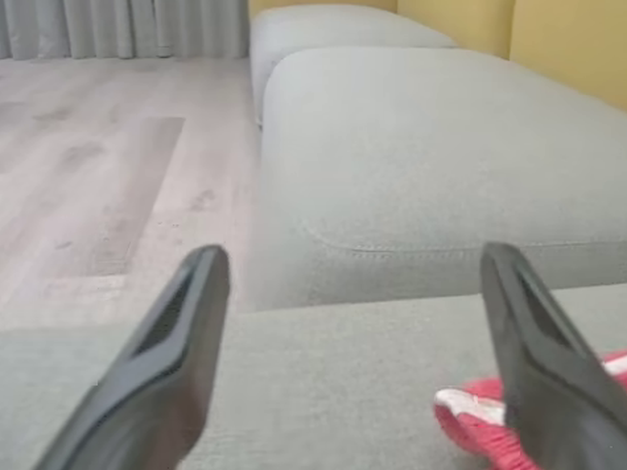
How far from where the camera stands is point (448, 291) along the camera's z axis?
0.55 meters

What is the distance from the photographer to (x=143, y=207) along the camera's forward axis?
4.977 feet

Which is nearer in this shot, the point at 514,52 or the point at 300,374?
the point at 300,374

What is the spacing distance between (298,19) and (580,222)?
167.2cm

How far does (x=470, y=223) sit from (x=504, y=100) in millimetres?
440

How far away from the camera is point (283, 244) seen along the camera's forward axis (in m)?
0.61

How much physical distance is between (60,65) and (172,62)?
1.761 ft

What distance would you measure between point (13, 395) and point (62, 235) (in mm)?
1146

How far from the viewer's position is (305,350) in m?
0.33

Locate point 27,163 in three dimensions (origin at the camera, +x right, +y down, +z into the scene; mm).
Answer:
(-783, -198, 1804)

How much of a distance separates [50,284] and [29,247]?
176 mm

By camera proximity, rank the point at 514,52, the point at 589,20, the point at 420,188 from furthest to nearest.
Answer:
the point at 514,52 → the point at 589,20 → the point at 420,188

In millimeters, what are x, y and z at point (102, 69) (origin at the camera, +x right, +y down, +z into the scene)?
(-998, -787, 3089)

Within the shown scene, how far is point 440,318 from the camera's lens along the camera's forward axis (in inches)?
14.23

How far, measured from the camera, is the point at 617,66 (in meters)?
1.08

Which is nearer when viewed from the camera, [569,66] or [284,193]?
[284,193]

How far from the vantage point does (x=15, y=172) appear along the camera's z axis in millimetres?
1741

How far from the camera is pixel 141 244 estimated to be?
133.0cm

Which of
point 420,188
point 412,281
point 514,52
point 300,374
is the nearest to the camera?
point 300,374

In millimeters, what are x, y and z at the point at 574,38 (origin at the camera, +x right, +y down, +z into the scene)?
(516, -388, 1233)

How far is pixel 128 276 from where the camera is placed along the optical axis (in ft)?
3.98

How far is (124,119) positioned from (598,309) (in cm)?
208.9
